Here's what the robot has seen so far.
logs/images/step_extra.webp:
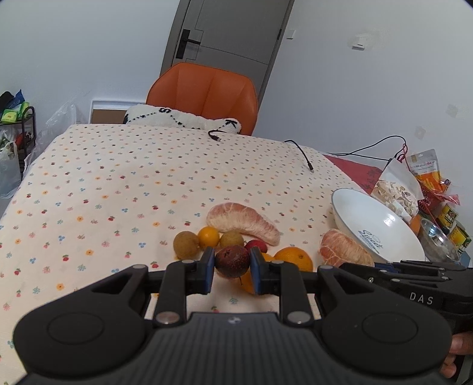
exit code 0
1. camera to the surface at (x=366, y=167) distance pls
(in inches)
I'd say 30 inches.
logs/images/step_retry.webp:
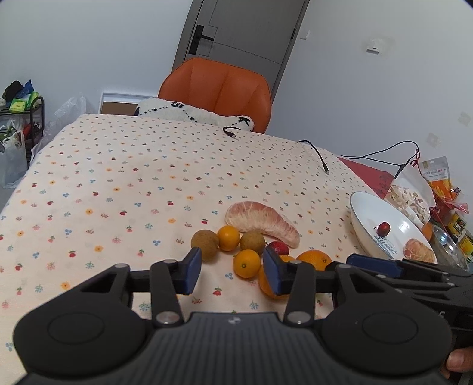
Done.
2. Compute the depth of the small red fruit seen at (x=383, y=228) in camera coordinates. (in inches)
It's roughly 12 inches from the lens.
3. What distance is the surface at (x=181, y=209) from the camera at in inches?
Around 9 inches.
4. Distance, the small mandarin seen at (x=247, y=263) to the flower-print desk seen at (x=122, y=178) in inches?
I get 7 inches.
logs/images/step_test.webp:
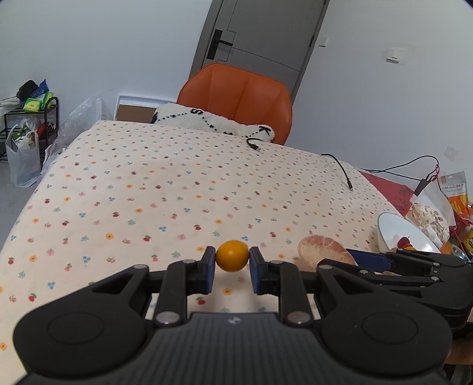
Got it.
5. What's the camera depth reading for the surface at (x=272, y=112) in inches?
The surface at (x=272, y=112) sits about 34 inches away.
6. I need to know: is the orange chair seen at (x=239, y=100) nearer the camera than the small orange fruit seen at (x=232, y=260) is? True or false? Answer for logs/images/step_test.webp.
false
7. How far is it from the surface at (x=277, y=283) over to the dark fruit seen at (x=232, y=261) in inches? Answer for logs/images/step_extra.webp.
Somewhere around 2 inches.
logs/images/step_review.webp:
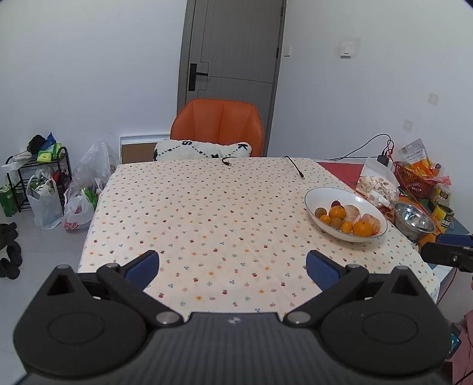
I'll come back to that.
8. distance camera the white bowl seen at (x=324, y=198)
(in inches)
I'd say 20 inches.
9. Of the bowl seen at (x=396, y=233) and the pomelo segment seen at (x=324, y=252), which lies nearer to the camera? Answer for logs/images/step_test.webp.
The nearer one is the pomelo segment.
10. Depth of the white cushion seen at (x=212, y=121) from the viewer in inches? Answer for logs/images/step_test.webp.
Somewhere near 32 inches.
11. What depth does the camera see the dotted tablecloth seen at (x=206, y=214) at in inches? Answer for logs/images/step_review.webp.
The depth is 18 inches.
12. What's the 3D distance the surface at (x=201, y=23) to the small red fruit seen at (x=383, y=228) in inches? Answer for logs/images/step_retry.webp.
Around 64 inches, point to point.
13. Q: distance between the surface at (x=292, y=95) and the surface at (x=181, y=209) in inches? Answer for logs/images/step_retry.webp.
approx 63 inches
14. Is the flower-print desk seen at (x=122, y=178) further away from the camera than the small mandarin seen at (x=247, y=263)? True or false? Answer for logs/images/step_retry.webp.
true
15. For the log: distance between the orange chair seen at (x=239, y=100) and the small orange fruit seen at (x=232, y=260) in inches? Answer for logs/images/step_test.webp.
Looks like 34 inches.
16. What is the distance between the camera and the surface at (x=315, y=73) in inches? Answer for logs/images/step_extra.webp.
Maybe 49 inches.
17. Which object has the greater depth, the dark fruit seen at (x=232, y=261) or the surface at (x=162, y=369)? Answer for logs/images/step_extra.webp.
The farther one is the dark fruit seen at (x=232, y=261).
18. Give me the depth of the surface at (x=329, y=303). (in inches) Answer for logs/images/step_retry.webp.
I'd say 7 inches.
